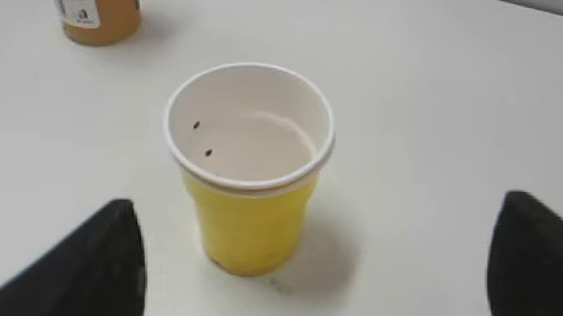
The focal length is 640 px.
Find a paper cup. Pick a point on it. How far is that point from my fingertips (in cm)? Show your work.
Where the fingertips would meet: pixel (321, 251), depth ≈ 12.1 cm
Paper cup: pixel (248, 124), depth ≈ 30.3 cm
Ahead = object depth − fingertip depth = 30.3 − 12.1 = 18.2 cm
Right of the fingertips ≈ -3.6 cm
Down from the fingertips ≈ -2.2 cm
Distance = √(ahead² + right² + down²) = √(18.2² + (-3.6)² + (-2.2)²) = 18.7 cm
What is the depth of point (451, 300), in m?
0.30
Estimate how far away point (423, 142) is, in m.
0.38
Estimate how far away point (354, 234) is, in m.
0.33
